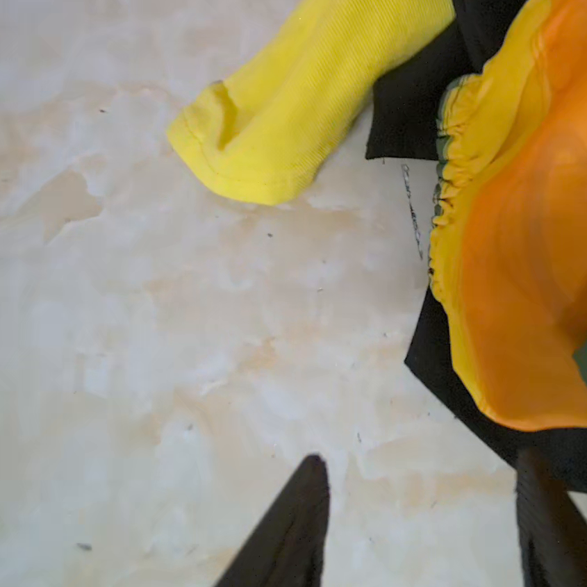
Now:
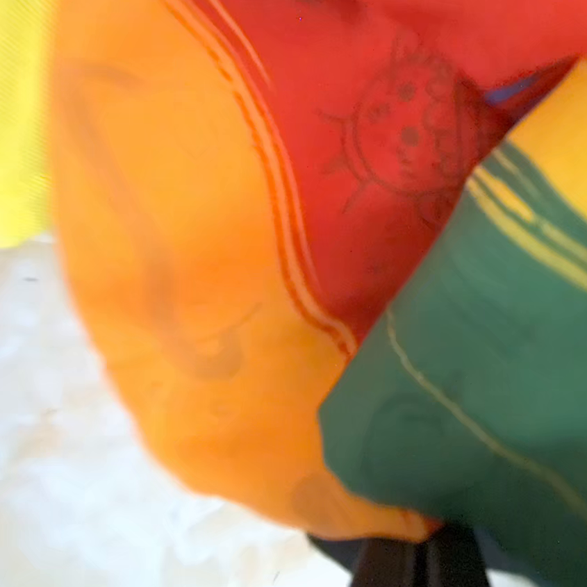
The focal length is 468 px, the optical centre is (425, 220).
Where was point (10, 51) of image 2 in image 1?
[329, 69]
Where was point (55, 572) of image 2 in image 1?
[259, 464]
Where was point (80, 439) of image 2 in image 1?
[292, 364]
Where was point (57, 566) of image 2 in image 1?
[262, 459]
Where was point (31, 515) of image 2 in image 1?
[247, 416]
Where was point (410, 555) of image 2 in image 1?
on the gripper
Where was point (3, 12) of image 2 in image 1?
[333, 43]
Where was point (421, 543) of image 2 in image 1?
on the gripper
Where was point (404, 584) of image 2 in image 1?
on the gripper
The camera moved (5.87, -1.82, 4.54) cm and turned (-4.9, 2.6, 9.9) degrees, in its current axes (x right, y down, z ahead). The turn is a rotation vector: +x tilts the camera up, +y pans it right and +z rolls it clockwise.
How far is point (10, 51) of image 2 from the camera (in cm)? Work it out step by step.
Same point in image 1: (329, 69)
Lens distortion: small, but non-square pixels can throw off triangulation
Depth by eye ≈ 12.7 cm
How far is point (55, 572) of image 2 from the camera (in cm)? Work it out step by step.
Same point in image 1: (259, 464)
Lens distortion: small, but non-square pixels can throw off triangulation
Depth by eye ≈ 15.0 cm
